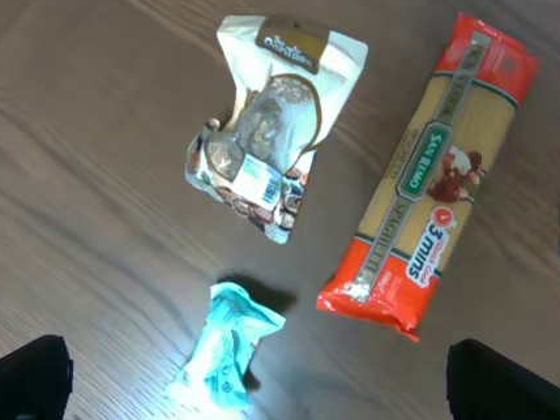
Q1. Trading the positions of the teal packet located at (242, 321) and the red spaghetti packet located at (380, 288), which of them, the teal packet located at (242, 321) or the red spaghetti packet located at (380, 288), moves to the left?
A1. the red spaghetti packet

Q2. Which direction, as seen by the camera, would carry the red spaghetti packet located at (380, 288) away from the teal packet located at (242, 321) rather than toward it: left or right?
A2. right

